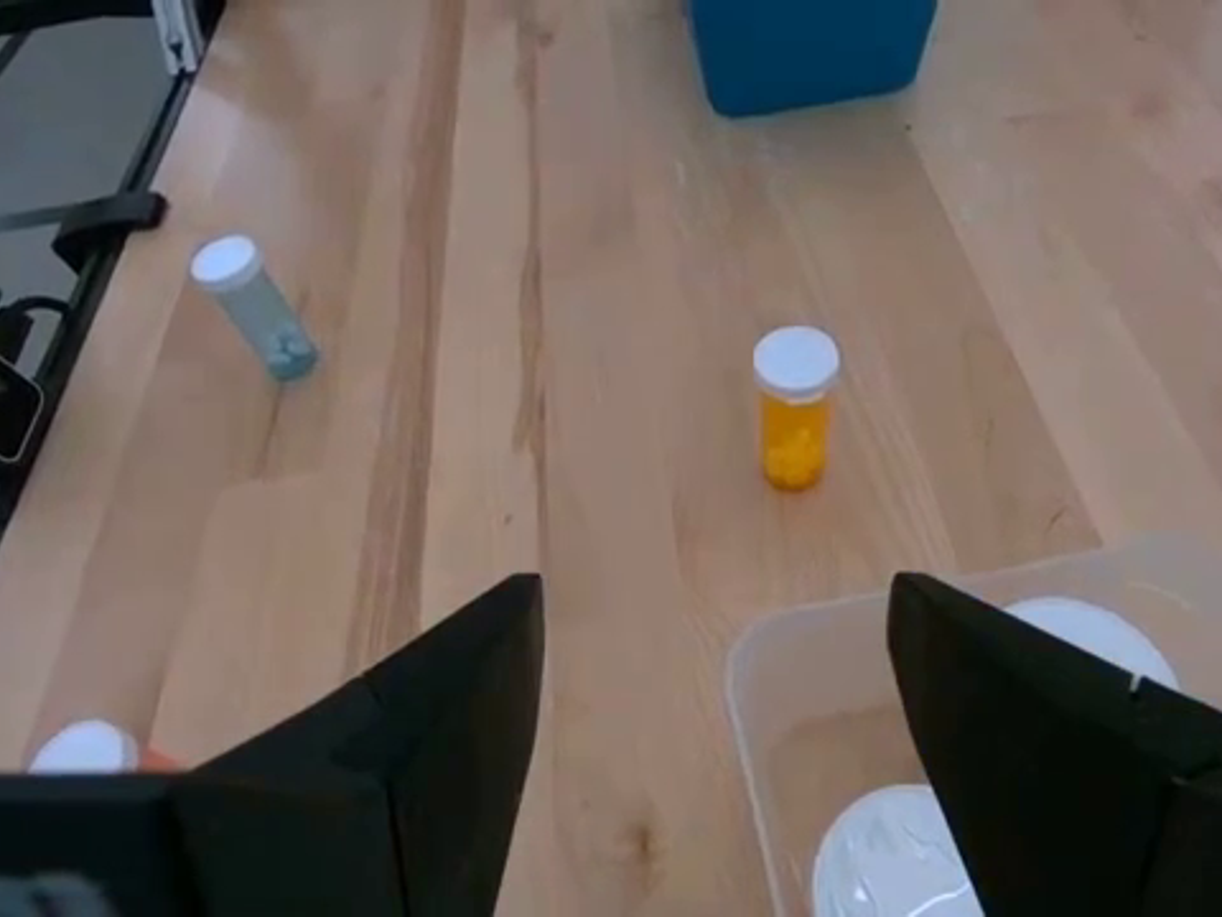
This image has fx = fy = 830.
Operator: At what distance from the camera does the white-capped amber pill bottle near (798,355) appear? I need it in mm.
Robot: In this image, the depth of the white-capped amber pill bottle near (798,355) is roughly 255 mm.
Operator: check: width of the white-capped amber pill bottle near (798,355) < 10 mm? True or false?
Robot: false
